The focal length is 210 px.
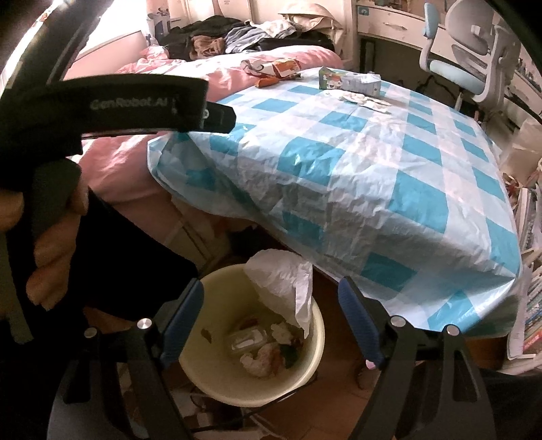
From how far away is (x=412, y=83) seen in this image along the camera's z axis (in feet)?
3.230

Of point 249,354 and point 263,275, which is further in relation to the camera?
point 249,354

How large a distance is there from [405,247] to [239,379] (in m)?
0.370

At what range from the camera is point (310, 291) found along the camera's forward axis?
278mm

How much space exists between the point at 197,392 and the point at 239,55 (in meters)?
0.912

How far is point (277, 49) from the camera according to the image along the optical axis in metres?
0.570

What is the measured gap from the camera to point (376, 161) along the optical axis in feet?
0.584

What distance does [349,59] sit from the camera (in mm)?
781

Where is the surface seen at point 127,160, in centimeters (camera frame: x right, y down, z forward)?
(-20.7, -9.7, 23.7)

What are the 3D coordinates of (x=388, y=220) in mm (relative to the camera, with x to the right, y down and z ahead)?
(97, -6, 153)

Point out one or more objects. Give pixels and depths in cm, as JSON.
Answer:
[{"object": "crumpled white paper", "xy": [283, 277], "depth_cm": 29.6}, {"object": "cream waste bin", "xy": [216, 386], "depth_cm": 23.3}]

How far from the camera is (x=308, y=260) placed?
304 mm

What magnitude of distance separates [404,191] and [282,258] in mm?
207

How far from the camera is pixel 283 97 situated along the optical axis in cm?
30.5

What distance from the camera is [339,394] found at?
341 mm

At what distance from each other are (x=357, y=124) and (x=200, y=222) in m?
0.331

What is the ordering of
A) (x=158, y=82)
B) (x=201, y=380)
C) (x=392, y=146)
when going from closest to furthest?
(x=158, y=82) → (x=392, y=146) → (x=201, y=380)

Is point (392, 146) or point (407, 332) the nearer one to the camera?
point (407, 332)
